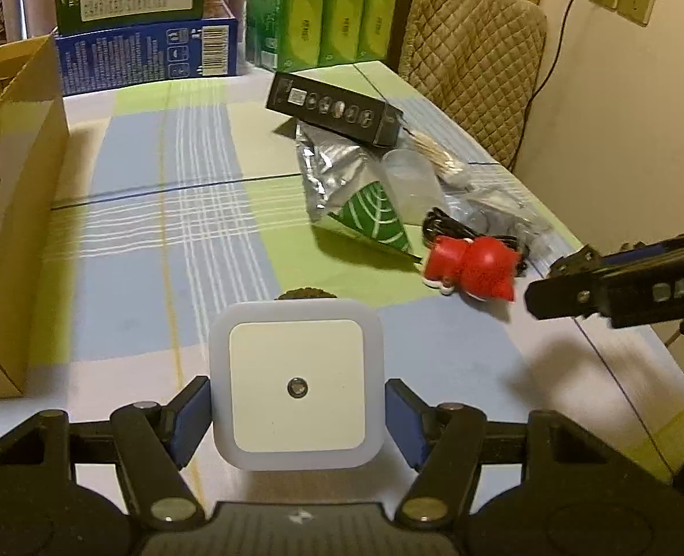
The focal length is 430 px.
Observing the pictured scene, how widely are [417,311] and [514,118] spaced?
856 mm

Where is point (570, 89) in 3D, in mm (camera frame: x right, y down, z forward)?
(543, -437, 833)

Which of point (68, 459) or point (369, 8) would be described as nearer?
point (68, 459)

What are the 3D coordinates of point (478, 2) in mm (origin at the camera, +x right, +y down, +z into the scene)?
(299, -571, 733)

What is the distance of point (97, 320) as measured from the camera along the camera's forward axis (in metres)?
0.25

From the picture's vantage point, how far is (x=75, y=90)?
1.554 ft

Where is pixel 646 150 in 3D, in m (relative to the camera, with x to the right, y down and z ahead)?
(0.635, -0.259, 0.695)

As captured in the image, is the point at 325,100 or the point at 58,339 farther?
the point at 325,100

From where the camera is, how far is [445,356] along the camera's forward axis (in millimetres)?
278

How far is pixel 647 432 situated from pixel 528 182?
90.2cm

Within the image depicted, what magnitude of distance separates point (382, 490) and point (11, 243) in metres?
0.27

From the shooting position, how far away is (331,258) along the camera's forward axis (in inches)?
12.86

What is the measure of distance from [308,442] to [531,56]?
1032mm

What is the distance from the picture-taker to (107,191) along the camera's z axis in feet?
1.13

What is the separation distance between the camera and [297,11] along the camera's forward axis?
1.749ft

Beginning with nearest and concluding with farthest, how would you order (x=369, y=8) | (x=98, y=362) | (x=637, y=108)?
1. (x=98, y=362)
2. (x=369, y=8)
3. (x=637, y=108)

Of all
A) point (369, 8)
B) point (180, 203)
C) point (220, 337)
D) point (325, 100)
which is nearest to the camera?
point (220, 337)

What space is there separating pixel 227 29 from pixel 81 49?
0.20m

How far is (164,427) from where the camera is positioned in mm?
98

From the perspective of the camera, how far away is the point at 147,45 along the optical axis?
475 mm

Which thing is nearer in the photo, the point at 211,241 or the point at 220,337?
the point at 220,337

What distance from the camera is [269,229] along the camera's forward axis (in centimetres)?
34.0

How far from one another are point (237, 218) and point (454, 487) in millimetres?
308
